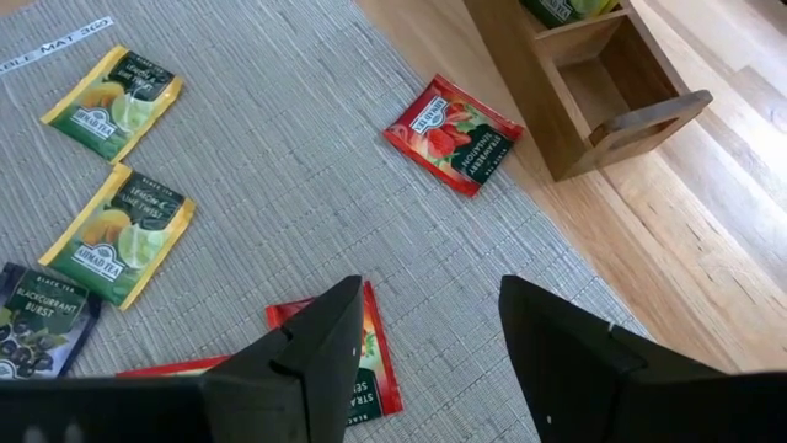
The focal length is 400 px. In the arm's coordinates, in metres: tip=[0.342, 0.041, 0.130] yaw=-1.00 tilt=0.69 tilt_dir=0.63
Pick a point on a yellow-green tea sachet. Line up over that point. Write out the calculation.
Yellow-green tea sachet: pixel (113, 246)
Where the gripper would land: (426, 324)
Offset right in the image ~ -0.193 m
Offset up in the image ~ 0.044 m
Image right, in the arm's axes = (cos(yaw), sin(yaw)) = (cos(-1.00), sin(-1.00)) = (0.540, -0.841)
Image up, in the arm's axes = (-sin(yaw), cos(yaw)) = (0.841, 0.540)
Move = offset right * image right + offset up * image up = -0.193 * (0.540, -0.841) + 0.044 * (0.841, 0.540) = (-0.067, 0.186) m
Target = tip + move = (0.342, 0.041) + (-0.067, 0.186) = (0.275, 0.227) m
Length of the move = sqrt((-0.067)**2 + 0.186**2) = 0.198 m
Lined up to begin with (within 0.02 m)? 0.198 >= 0.02, so no
